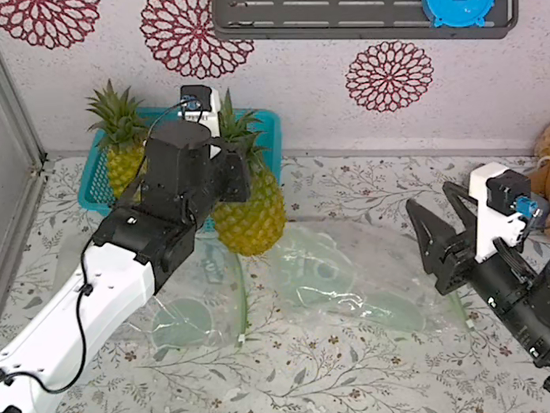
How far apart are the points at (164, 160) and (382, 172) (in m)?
0.709
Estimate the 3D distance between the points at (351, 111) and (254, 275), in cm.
40.5
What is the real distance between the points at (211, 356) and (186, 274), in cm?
16.7
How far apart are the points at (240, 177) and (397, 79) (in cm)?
56.5
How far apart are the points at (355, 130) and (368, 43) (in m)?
0.207
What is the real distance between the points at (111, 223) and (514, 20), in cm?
70.6
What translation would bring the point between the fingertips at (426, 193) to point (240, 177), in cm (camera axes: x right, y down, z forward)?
-21.0, -2.1, 6.3
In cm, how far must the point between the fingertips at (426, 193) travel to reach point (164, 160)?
28.5
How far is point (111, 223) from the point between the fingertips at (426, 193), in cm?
33.6
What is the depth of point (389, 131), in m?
1.259
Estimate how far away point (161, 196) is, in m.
0.601
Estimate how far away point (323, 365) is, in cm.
94.4
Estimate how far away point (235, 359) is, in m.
0.946
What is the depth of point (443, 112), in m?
1.213
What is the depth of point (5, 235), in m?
1.167
